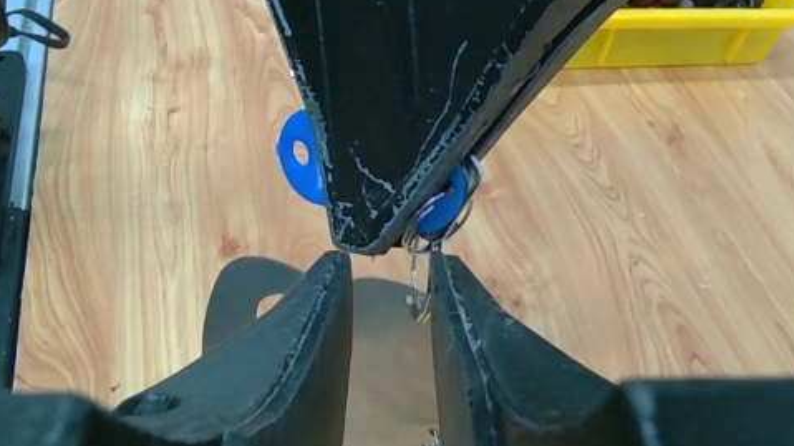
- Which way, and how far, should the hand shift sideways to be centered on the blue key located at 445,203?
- 0.6 in right
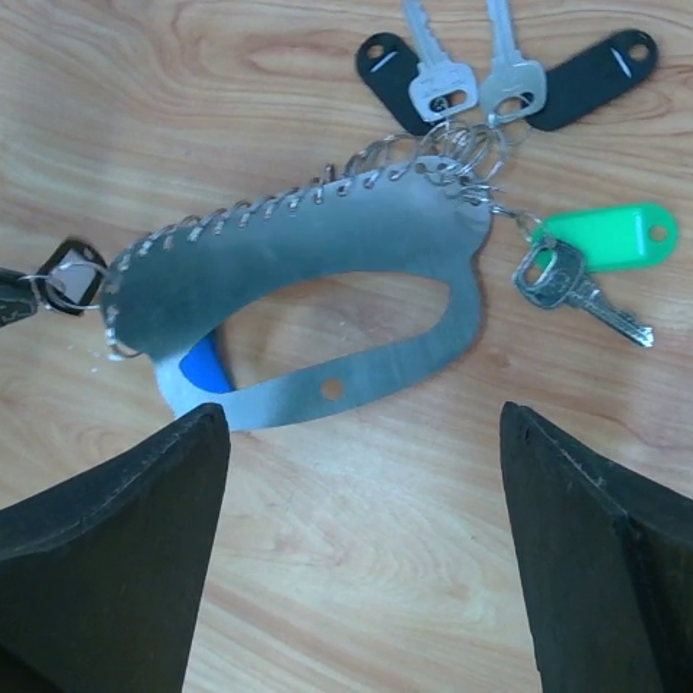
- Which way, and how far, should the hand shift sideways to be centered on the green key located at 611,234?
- 3.6 in right
